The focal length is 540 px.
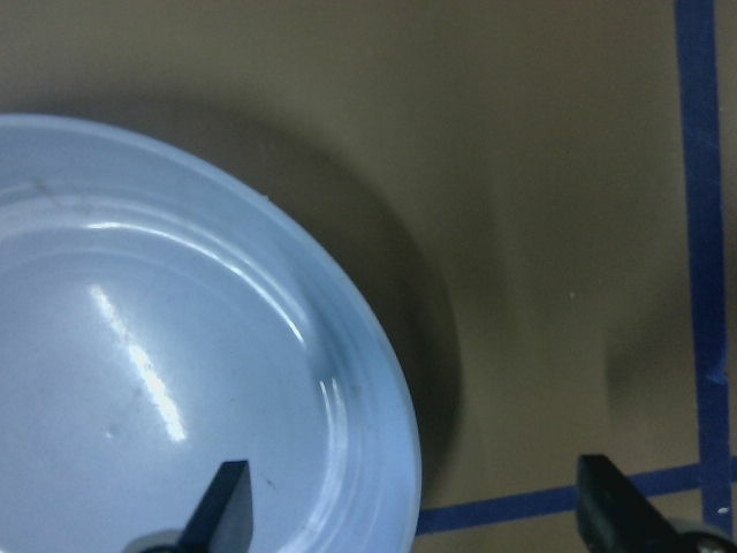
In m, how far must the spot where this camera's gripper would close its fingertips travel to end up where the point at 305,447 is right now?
0.04

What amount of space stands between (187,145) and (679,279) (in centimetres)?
14.8

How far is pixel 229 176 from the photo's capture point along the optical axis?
0.14 m

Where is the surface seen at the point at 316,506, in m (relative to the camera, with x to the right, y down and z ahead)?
(-0.018, 0.077, 0.180)

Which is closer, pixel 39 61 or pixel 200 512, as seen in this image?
pixel 200 512

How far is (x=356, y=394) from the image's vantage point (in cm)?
16.4

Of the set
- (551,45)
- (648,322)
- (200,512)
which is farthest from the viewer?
(648,322)

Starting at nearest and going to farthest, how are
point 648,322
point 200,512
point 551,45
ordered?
point 200,512, point 551,45, point 648,322

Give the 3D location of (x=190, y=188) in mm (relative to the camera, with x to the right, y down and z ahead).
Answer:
(-49, -24, 144)

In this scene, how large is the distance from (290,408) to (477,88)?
0.11m

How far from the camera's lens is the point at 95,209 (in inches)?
6.01

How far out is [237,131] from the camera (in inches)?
5.92

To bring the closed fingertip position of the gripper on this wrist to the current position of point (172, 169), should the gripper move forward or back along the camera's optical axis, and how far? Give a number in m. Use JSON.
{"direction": "back", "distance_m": 0.019}

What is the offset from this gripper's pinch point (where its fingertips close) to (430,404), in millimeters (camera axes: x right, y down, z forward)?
(7, -16, 12)

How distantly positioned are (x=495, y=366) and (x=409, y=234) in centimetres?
5.0

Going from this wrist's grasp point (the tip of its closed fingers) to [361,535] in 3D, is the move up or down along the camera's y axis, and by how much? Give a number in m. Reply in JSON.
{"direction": "down", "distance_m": 0.026}

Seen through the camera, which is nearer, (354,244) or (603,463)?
(603,463)

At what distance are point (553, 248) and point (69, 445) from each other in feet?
0.55

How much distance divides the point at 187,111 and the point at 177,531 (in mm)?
140

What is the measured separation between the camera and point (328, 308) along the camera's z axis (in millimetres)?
154

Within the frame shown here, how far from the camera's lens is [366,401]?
16.2cm

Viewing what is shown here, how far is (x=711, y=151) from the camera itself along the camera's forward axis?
147mm

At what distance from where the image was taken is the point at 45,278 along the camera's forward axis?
161 millimetres

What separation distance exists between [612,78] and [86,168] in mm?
143

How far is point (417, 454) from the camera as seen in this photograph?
15.1cm

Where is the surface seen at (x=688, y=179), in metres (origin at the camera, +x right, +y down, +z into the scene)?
(0.089, -0.027, 0.150)
